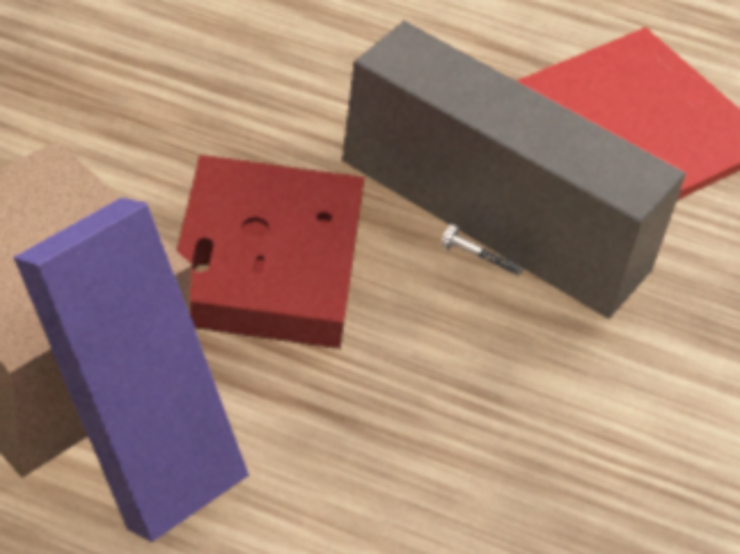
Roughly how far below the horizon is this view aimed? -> 48 degrees
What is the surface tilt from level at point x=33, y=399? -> 90 degrees
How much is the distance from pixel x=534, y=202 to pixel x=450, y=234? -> 4.6 cm
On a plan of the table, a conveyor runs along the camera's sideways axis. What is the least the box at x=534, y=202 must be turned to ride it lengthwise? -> 36 degrees
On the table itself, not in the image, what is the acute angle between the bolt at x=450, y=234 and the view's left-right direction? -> 30 degrees
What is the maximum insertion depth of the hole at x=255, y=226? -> 0.4 cm
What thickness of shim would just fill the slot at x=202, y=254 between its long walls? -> 0.8 cm
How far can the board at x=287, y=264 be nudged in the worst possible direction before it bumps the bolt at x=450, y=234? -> 3.8 cm
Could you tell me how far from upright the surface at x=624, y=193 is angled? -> 89 degrees
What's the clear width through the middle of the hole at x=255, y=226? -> 1.2 cm
